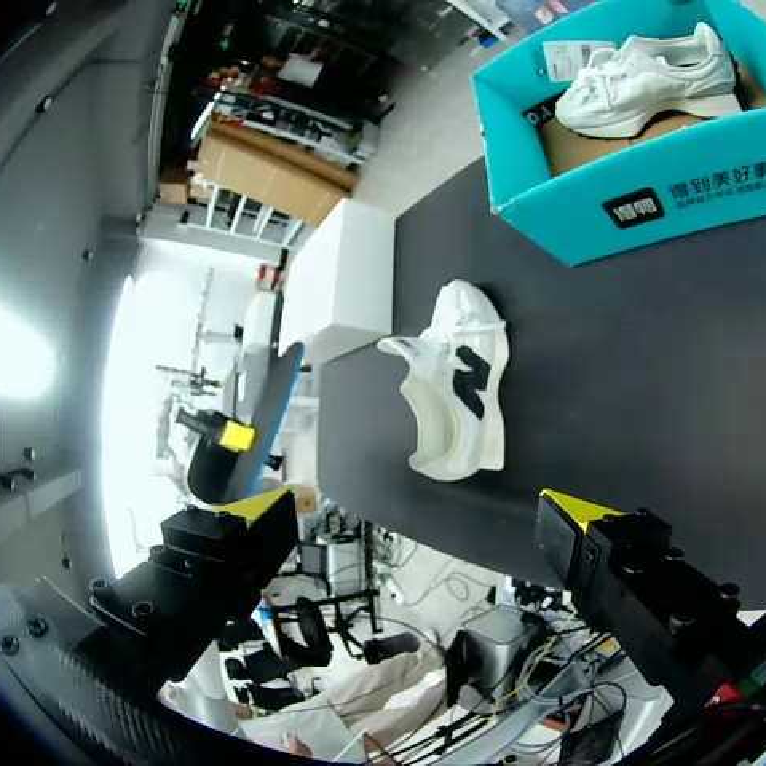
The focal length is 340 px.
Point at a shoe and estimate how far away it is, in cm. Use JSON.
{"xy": [455, 399], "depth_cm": 41.6}
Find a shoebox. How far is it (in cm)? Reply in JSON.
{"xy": [656, 185], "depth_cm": 20.8}
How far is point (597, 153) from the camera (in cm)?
34.3
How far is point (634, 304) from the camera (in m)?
0.32
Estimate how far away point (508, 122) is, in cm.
35.9
